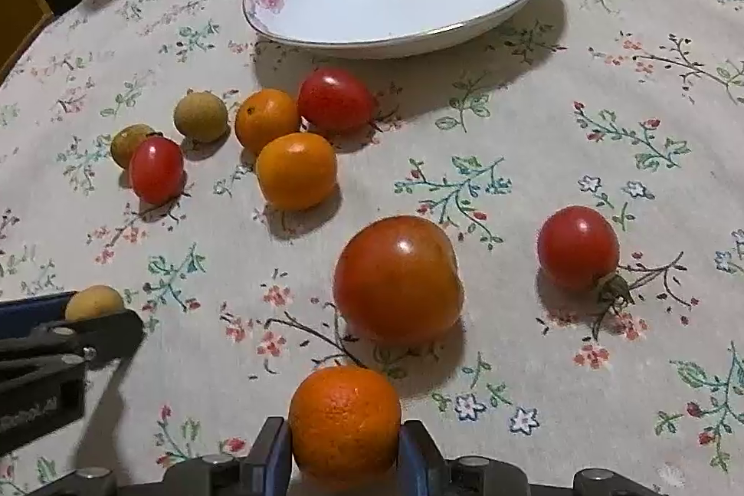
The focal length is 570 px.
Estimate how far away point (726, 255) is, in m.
0.175
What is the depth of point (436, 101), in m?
0.255
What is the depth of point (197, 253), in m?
0.248
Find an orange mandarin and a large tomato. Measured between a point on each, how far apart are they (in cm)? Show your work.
Orange mandarin: pixel (345, 421), depth ~ 13.7 cm
Large tomato: pixel (398, 277), depth ~ 17.0 cm
Offset in the image plane ~ 3.9 cm
Depth offset = 17.0 - 13.7 = 3.3 cm
Straight-line distance = sqrt(offset in the image plane**2 + depth offset**2) = sqrt(3.9**2 + 3.3**2) = 5.1 cm
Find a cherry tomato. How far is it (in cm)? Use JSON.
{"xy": [578, 247], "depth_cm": 17.3}
